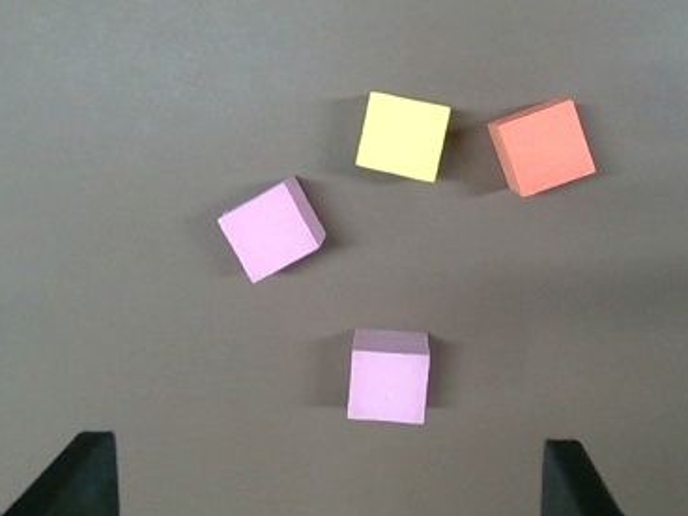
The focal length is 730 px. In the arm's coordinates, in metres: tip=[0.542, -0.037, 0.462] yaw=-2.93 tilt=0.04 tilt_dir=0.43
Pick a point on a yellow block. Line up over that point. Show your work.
Yellow block: at (401, 143)
Going straight down, the gripper lands at: (386, 221)
Offset right in the picture ~ 0.015 m
Offset up in the picture ~ 0.068 m
Picture right, in the arm's axes = (cos(yaw), sin(yaw)) = (cos(-2.93), sin(-2.93)) = (-0.978, -0.210)
Picture up, in the arm's axes = (-sin(yaw), cos(yaw)) = (0.210, -0.978)
Move = offset right * picture right + offset up * picture up = 0.015 * (-0.978, -0.210) + 0.068 * (0.210, -0.978) = (0.000, -0.070) m
Goal = tip + move = (0.542, -0.037) + (0.000, -0.070) = (0.542, -0.107) m
Distance to move = sqrt(0.000**2 + (-0.070)**2) = 0.070 m
Lined up before moving (within 0.02 m)? 0.070 >= 0.02, so no
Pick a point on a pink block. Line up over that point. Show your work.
Pink block: at (389, 363)
Going straight down, the gripper lands at: (386, 221)
Offset right in the picture ~ 0.002 m
Offset up in the picture ~ -0.109 m
Picture right, in the arm's axes = (cos(yaw), sin(yaw)) = (cos(-2.93), sin(-2.93)) = (-0.978, -0.210)
Picture up, in the arm's axes = (-sin(yaw), cos(yaw)) = (0.210, -0.978)
Move = offset right * picture right + offset up * picture up = 0.002 * (-0.978, -0.210) + (-0.109) * (0.210, -0.978) = (-0.025, 0.106) m
Goal = tip + move = (0.542, -0.037) + (-0.025, 0.106) = (0.517, 0.069) m
Distance to move = sqrt((-0.025)**2 + 0.106**2) = 0.109 m
Lined up before moving (within 0.02 m)? 0.109 >= 0.02, so no
